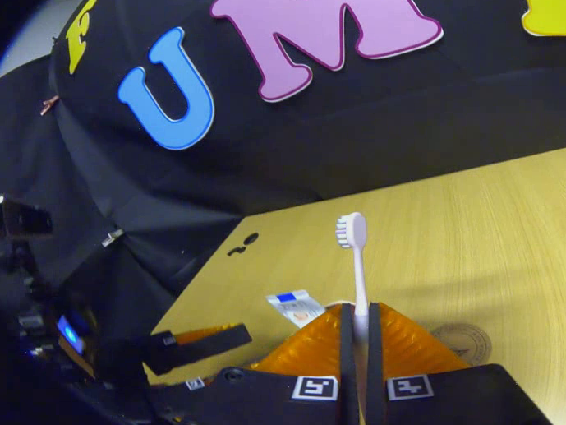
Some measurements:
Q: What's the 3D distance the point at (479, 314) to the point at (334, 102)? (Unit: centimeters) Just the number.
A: 47
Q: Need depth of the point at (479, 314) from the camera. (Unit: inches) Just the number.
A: 9
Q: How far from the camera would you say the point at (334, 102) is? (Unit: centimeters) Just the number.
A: 46
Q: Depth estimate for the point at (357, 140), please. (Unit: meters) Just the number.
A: 0.51
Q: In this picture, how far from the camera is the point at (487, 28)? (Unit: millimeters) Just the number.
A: 223
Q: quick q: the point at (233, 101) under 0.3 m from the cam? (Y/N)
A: N
